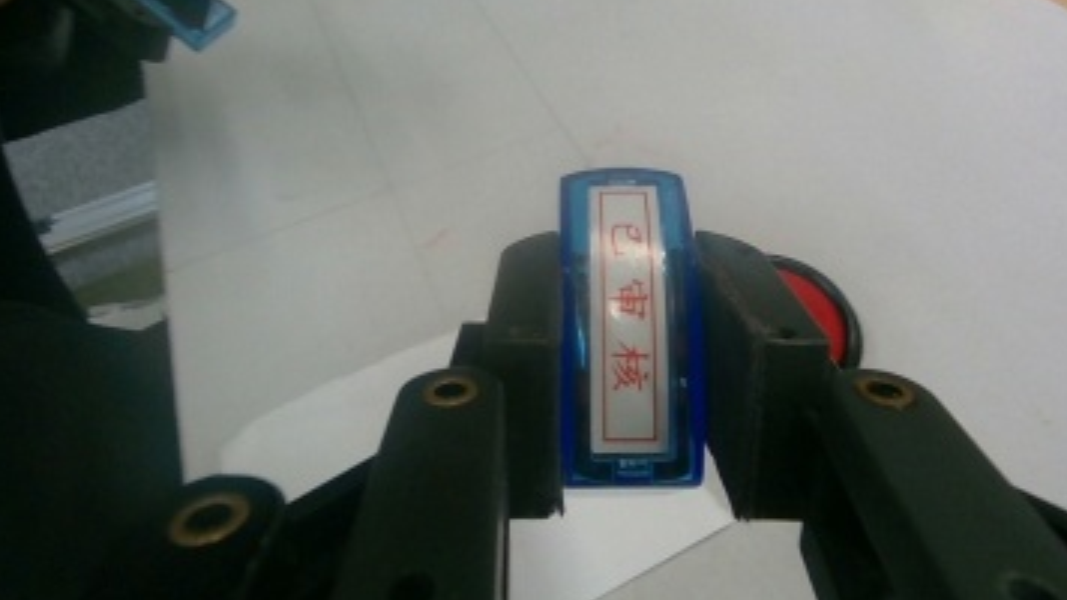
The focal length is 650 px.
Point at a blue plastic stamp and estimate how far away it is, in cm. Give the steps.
Pixel: (627, 262)
Opposite edges: (632, 169), (632, 484)
Apparent size = 484 - 169 = 315 px
Actual size ≈ 4.4 cm
Depth = focal length × actual size / apparent size = 650 × 4.4 / 315 = 9.1 cm
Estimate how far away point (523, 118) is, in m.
0.342
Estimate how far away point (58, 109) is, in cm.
117.4
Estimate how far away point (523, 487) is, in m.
0.078
